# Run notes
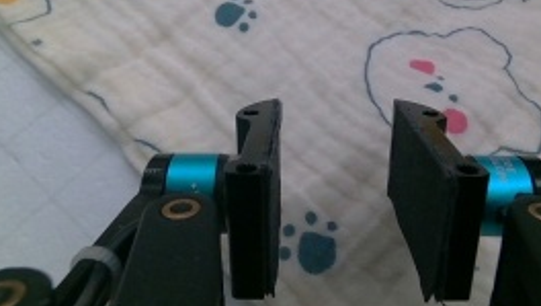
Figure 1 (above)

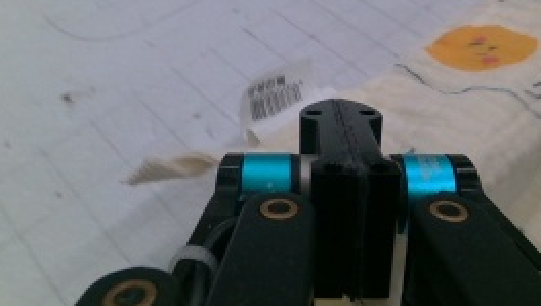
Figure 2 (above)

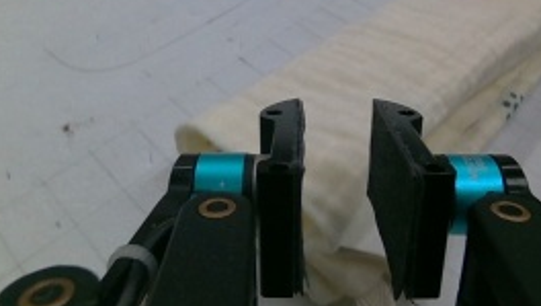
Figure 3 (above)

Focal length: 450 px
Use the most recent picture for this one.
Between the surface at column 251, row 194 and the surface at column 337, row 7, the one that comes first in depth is the surface at column 251, row 194.
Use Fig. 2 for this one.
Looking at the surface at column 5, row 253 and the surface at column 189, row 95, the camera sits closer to the surface at column 5, row 253.
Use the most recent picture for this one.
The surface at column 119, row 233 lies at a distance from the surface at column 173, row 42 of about 102 millimetres.
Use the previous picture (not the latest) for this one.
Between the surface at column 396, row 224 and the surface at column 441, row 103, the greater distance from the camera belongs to the surface at column 441, row 103.
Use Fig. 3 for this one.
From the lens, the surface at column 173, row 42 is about 218 millimetres away.
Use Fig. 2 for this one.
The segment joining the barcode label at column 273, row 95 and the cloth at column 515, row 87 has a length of 92 millimetres.
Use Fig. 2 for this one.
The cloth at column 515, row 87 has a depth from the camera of 159 millimetres.
